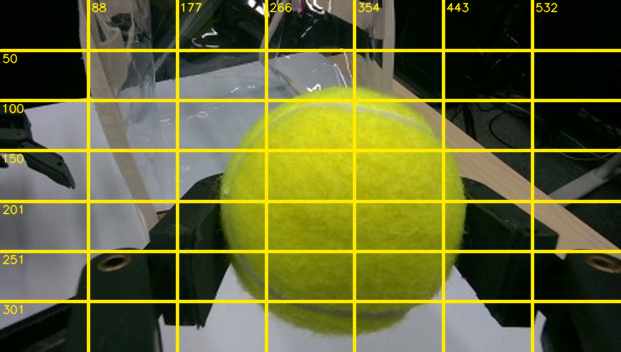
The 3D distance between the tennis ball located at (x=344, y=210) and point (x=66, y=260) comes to 311 millimeters.
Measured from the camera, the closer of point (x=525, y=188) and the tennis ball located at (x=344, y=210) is the tennis ball located at (x=344, y=210).
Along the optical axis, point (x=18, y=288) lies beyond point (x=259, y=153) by 192 millimeters.
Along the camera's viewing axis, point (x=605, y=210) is 1241 millimeters out.
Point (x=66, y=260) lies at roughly 268 millimeters from the camera.
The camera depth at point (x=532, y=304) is 69 millimeters.
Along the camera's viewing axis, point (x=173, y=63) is 408 millimeters out.
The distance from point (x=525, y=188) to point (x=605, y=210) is 1222 millimeters.
